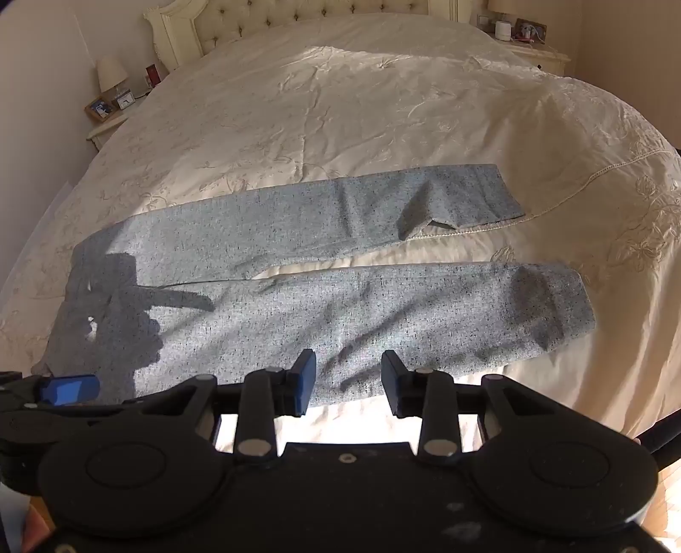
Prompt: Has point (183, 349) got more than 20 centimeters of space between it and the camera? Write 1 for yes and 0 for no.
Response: 1

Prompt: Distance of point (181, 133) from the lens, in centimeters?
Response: 79.2 centimeters

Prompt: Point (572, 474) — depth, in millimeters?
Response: 41 millimeters

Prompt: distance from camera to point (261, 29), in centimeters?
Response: 133.3 centimeters

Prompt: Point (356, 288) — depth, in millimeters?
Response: 410 millimeters

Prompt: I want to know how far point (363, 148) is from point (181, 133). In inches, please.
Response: 23.6 inches

